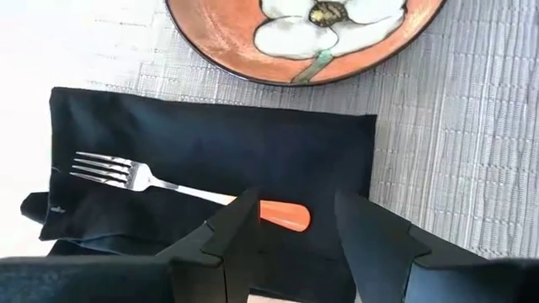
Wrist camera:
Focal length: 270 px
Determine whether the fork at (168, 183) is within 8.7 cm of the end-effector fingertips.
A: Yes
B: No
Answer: B
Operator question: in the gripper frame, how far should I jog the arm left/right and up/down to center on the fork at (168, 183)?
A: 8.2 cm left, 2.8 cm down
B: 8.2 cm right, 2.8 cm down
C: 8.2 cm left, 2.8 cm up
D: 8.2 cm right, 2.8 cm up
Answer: A
